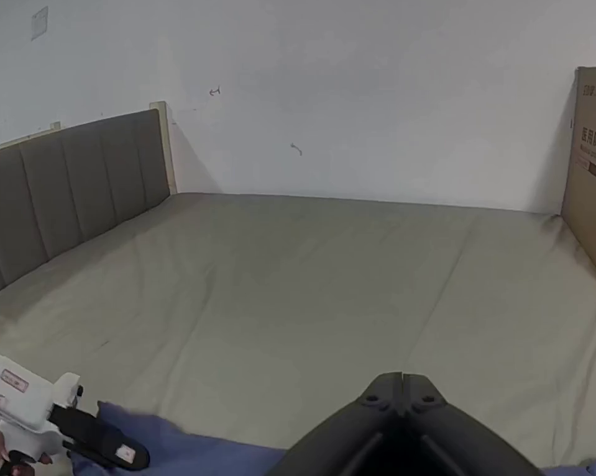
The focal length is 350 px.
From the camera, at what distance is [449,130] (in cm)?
100.3

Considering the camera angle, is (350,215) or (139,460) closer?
(139,460)

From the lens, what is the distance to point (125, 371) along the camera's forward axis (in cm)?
51.3

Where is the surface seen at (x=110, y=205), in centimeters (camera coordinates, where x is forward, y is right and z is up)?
(117.4, -67.3, 10.6)

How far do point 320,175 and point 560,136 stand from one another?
32.44 inches

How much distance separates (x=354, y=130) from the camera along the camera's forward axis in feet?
3.703

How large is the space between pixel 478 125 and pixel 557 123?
26.1 centimetres

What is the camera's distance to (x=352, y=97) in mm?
1088

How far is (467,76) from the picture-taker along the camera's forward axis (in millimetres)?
913

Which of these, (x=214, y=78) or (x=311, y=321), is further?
(x=214, y=78)

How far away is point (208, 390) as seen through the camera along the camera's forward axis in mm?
469

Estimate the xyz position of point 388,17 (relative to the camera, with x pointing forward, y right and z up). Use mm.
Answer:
(939, 241, 692)

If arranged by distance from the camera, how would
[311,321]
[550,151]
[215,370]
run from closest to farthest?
1. [215,370]
2. [311,321]
3. [550,151]

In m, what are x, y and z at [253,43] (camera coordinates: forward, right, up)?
(1.144, -0.191, 0.678)

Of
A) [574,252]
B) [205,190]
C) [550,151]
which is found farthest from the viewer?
[205,190]

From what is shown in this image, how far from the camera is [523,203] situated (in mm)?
986

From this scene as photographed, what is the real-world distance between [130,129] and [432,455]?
140.3 cm

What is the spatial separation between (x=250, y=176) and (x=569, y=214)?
1.134 meters

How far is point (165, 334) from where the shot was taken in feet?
1.957

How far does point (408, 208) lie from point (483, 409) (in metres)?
0.781

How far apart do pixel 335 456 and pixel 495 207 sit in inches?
45.71

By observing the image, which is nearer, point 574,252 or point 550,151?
point 574,252

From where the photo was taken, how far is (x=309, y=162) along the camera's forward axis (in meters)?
1.236
